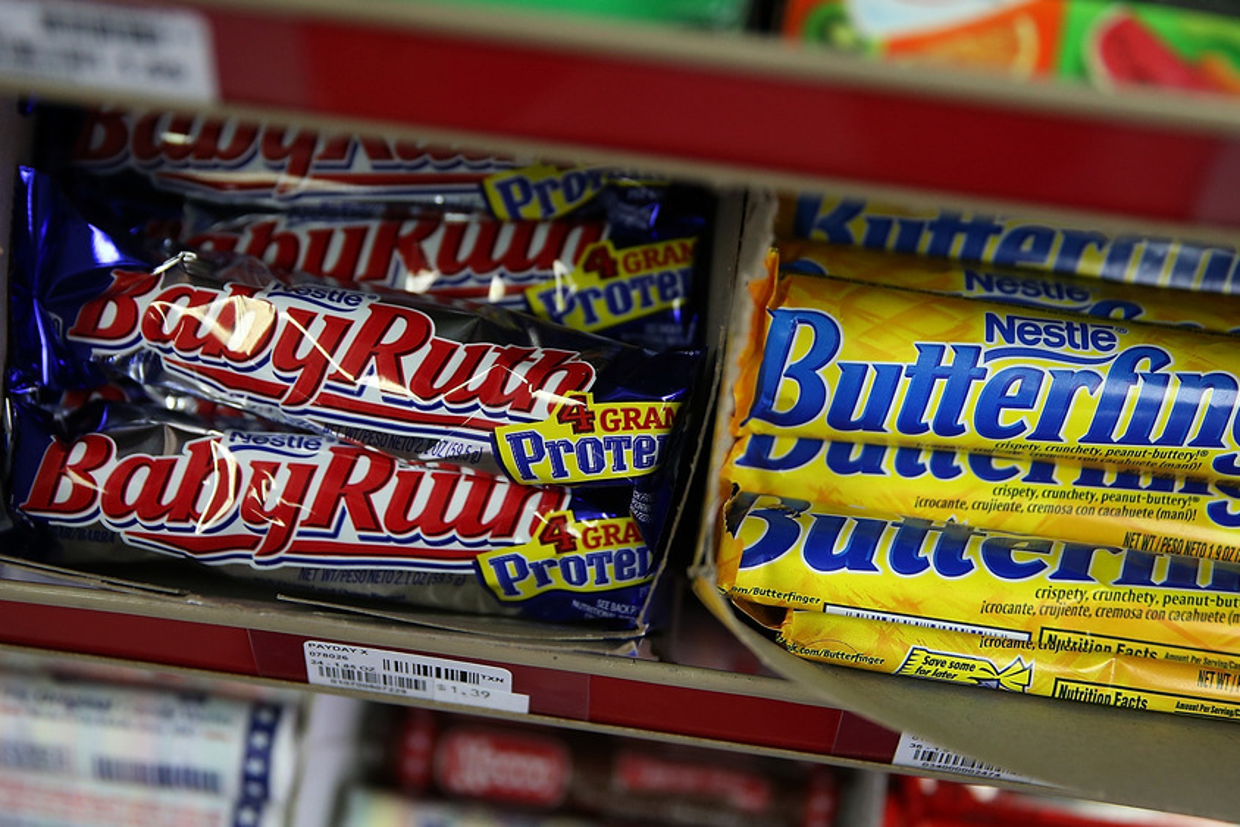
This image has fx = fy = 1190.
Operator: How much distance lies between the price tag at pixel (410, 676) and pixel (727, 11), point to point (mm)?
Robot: Approximately 162 mm
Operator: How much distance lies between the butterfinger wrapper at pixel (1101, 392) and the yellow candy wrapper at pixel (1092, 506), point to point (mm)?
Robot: Approximately 26 mm
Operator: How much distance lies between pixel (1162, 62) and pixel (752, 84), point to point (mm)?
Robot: Approximately 68 mm
